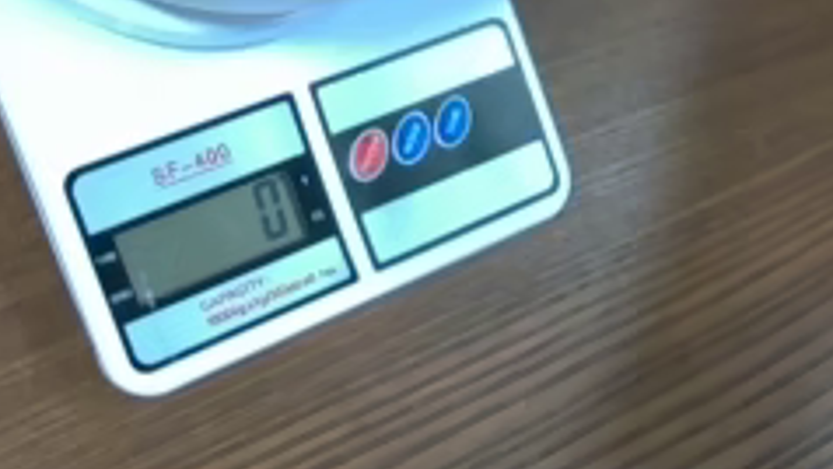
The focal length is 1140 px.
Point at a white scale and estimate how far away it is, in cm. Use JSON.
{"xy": [274, 166], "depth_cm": 30.8}
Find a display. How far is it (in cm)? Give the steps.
Pixel: (180, 250)
Edge pixels: (130, 273), (295, 205)
Size in the image = √((295 - 130)² + (273 - 205)²) = 178 px
True size ≈ 4.8 cm
Depth = focal length · true size / size in the image = 1140 · 4.8 / 178 = 30.7 cm
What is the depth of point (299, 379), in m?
0.319
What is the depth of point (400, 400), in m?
0.328
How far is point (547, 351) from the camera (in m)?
0.347
